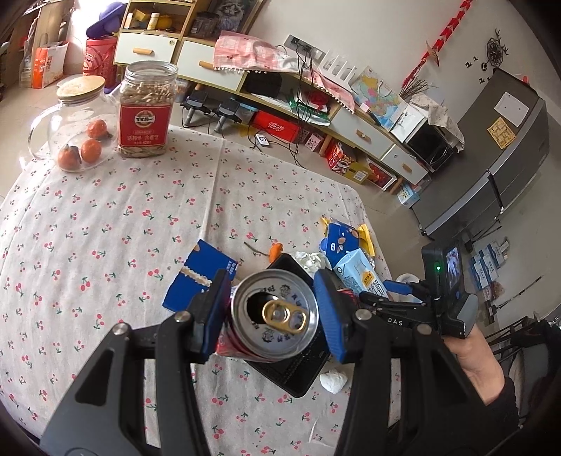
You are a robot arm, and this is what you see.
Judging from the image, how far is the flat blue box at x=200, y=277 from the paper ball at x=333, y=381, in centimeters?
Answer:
Straight line: 21.3cm.
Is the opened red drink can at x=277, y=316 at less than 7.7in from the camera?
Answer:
Yes
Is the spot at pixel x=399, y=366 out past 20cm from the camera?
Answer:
Yes
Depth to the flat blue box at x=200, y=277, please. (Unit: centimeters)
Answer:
About 21.9cm.
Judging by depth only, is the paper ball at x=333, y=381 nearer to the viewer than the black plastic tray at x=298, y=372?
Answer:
No
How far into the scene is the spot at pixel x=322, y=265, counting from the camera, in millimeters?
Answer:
291mm or so.
